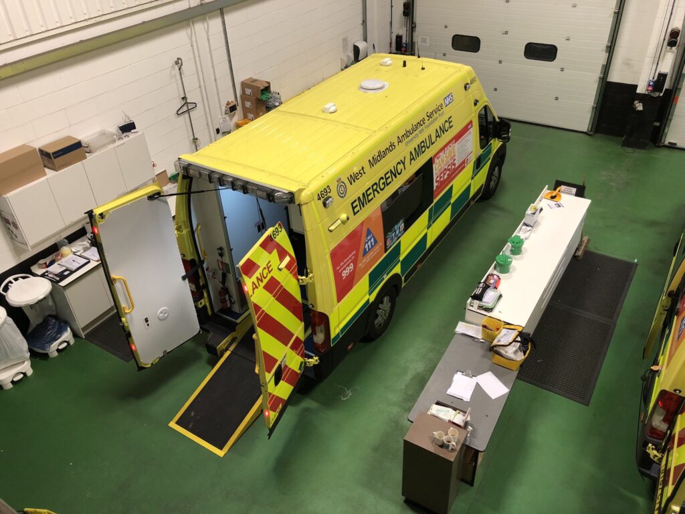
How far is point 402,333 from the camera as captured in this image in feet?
20.2

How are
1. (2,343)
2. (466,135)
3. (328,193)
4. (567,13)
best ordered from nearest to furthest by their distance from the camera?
(328,193)
(2,343)
(466,135)
(567,13)

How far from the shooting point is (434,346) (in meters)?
6.00

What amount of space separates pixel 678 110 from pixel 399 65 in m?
5.35

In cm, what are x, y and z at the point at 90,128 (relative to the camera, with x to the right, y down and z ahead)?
(-286, -145, 623)

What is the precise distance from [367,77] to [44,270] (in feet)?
14.1

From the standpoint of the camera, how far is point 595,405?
527 cm

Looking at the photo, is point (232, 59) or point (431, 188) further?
point (232, 59)

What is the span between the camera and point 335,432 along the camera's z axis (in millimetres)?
5160

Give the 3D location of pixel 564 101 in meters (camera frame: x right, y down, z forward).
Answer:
(4.05, -2.83, 9.98)

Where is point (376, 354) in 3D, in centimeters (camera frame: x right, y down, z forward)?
(37, 105, 593)

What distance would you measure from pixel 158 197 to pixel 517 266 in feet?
11.8

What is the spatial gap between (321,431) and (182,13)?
5208 millimetres

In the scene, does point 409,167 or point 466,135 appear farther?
point 466,135

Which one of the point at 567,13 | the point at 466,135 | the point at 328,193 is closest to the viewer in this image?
the point at 328,193

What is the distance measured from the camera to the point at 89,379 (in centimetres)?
583

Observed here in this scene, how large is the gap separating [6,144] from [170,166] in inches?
84.2

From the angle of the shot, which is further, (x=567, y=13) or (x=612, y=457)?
(x=567, y=13)

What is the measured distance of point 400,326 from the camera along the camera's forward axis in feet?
20.6

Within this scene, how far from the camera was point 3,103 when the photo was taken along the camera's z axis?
5.36 metres

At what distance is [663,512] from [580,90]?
785 cm

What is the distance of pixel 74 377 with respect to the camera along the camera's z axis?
5.88 m

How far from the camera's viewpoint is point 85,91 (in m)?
6.06
